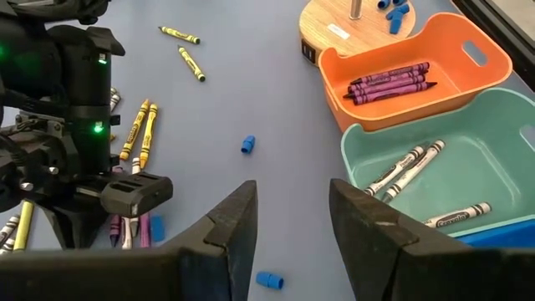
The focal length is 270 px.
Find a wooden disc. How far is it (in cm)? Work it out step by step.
Pixel: (351, 24)
Edge pixels: (299, 33), (410, 33)
Apparent span = 410 - 299 = 111 px
Real span ≈ 12.8 cm
Depth = focal length * real span / apparent span = 270 * 12.8 / 111 = 31.1 cm
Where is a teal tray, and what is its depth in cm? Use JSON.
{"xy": [501, 150], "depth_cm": 24.1}
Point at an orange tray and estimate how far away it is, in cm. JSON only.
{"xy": [468, 62], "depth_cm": 27.3}
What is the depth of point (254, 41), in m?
0.398
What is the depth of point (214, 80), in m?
0.370
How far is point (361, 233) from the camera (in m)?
0.076
